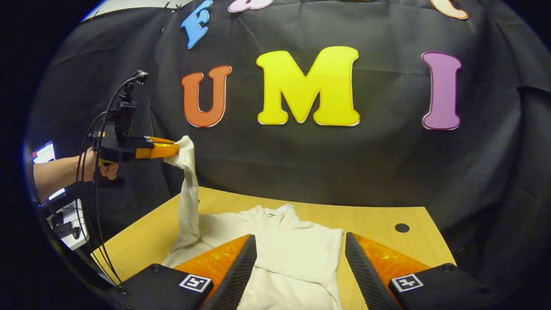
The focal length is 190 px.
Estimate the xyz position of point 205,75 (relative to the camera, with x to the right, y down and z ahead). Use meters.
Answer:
(-0.311, -0.381, 0.696)

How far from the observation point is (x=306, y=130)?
606 mm

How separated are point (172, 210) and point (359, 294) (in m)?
0.746

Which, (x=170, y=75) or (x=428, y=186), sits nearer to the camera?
(x=428, y=186)

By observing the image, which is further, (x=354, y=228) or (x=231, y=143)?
(x=231, y=143)

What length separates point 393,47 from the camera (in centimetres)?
40.1

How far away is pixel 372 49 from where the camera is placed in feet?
1.420

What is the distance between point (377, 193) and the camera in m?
0.594

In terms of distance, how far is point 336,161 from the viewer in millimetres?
605

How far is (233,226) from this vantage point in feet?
1.876

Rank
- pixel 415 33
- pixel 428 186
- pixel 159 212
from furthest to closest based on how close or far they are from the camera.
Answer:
1. pixel 159 212
2. pixel 428 186
3. pixel 415 33

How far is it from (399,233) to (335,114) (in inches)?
19.29

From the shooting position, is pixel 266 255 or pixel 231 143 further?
pixel 231 143

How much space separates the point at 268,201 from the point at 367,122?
0.514 metres

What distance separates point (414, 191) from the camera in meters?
0.531

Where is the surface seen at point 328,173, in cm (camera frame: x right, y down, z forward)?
(18.6, 7.6, 63.5)

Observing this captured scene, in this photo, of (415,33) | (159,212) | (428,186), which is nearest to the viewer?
(415,33)

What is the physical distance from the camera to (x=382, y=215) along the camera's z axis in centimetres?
56.4

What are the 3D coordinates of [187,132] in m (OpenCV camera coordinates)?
(-0.428, -0.121, 0.827)

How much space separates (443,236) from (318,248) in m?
0.651

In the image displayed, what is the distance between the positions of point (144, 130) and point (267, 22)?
87.3 centimetres

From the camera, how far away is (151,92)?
0.803 meters

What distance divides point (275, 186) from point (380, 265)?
66.5cm
